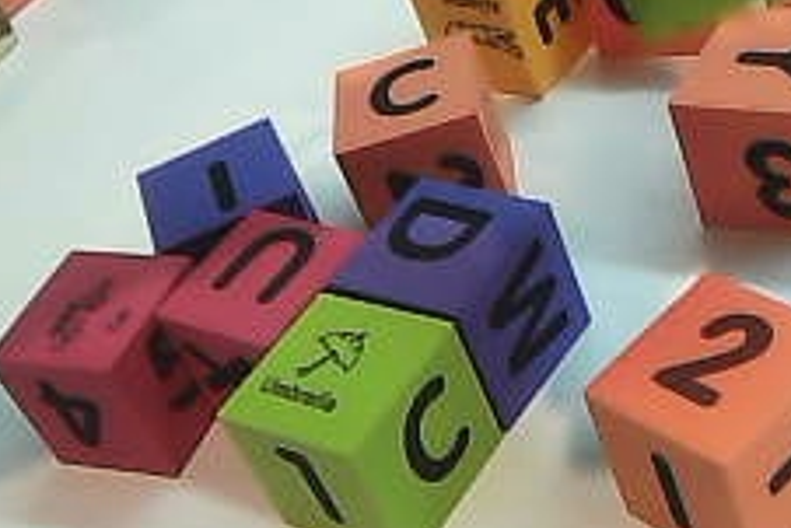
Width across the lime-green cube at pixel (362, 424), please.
Probably around 6.8 centimetres.
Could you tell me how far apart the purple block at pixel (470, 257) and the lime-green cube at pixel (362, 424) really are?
6.5 centimetres or so.
